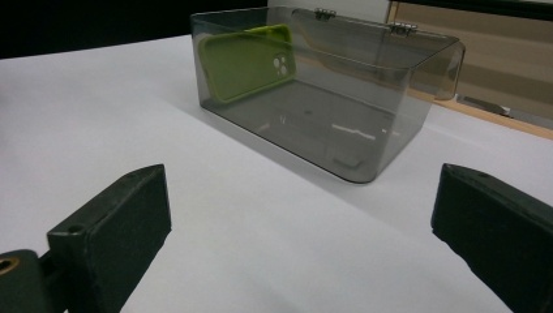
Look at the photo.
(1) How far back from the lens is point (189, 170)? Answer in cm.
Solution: 23.9
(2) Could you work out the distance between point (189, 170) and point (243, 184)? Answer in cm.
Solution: 4.9
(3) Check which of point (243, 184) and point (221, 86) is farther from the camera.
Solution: point (221, 86)
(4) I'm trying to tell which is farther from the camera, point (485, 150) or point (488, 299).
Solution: point (485, 150)
